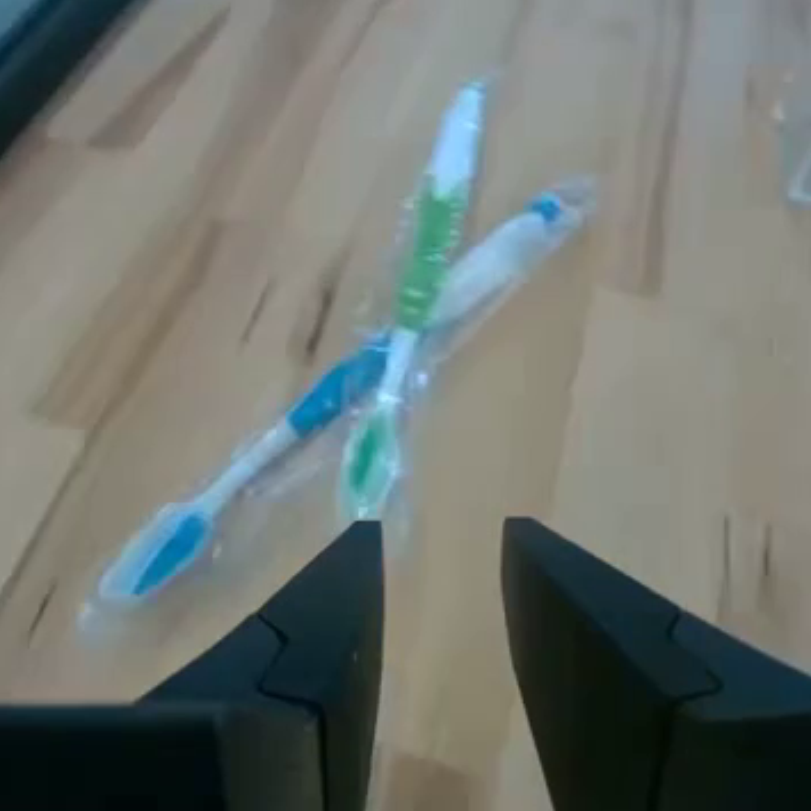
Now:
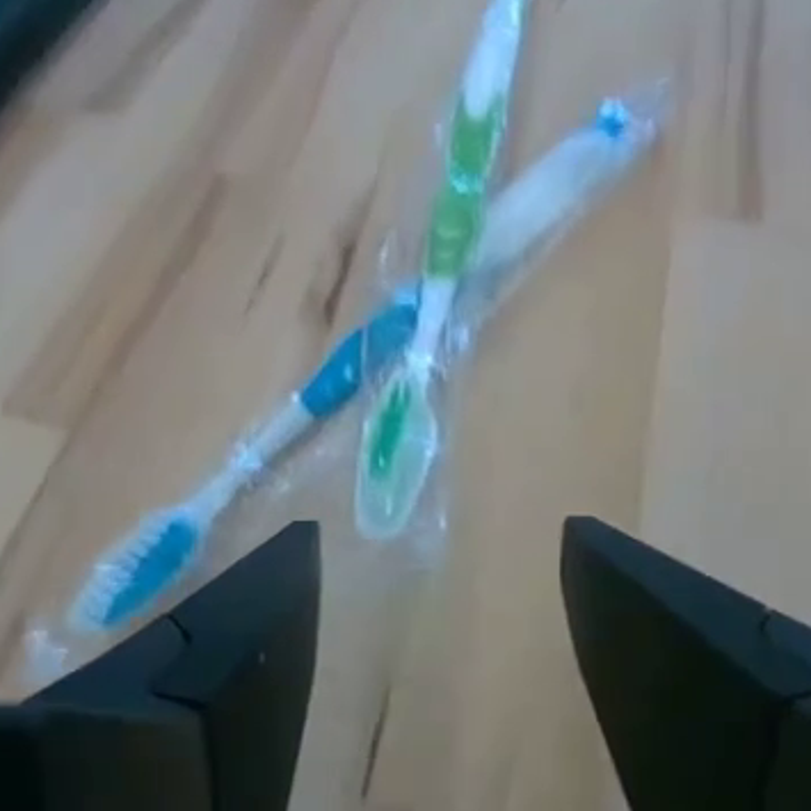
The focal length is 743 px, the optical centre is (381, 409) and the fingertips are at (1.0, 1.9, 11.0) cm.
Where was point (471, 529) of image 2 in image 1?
[425, 533]
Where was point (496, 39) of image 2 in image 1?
[459, 132]
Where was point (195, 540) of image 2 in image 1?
[204, 530]
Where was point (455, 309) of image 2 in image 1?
[417, 356]
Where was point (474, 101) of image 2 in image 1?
[439, 185]
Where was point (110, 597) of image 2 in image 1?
[138, 574]
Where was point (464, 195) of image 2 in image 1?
[429, 263]
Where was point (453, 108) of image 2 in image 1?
[421, 188]
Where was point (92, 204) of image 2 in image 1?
[103, 236]
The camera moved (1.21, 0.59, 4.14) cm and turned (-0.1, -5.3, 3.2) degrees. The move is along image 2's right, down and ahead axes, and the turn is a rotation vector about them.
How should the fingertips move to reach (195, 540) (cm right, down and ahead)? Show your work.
In image 1: (204, 530)
Lens distortion: small
With the camera's turn undone = (204, 530) rotated by (0.1, 5.3, -3.2) degrees = (282, 534)
Disparity in x = 282 - 195 = 87 px
Pixels from centre = 282 - 381 = -99 px
Depth = (focal length * move right - pixels from centre * move ahead) / disparity = (743 * 1.21 - (-99) * 4.14) / 87 = (899.03 - (-409.86)) / 87 = 1308.89 / 87 = 15.0 cm
Right of the camera = (x - centre x) * depth / focal length = (195 - 381) * 15.0 / 743 = -3.8 cm
Down from the camera = (y - centre y) * depth / focal length = (540 - 409) * 15.0 / 743 = 2.6 cm
From the fingertips = (right, down, depth) - fingertips = (-3.8, 2.6, 15.0) - (1.0, 1.9, 11.0) = (-4.8, 0.7, 4.0) cm
Between the fingers? no
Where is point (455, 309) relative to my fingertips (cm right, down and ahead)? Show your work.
In image 1: (417, 356)
Lens distortion: small
With the camera's turn undone = (417, 356) rotated by (0.1, 5.3, -3.2) degrees = (483, 350)
Disparity in y = 350 - 309 = 41 px
Pixels from centre = 350 - 409 = -59 px
Depth = (focal length * move down - pixels from centre * move ahead) / disparity = (743 * 0.59 - (-59) * 4.14) / 41 = (438.37 - (-244.26)) / 41 = 682.63 / 41 = 16.6 cm
Right of the camera = (x - centre x) * depth / focal length = (455 - 381) * 16.6 / 743 = 1.7 cm
Down from the camera = (y - centre y) * depth / focal length = (309 - 409) * 16.6 / 743 = -2.2 cm
From the fingertips = (right, down, depth) - fingertips = (1.7, -2.2, 16.6) - (1.0, 1.9, 11.0) = (0.7, -4.1, 5.6) cm
Between the fingers? no
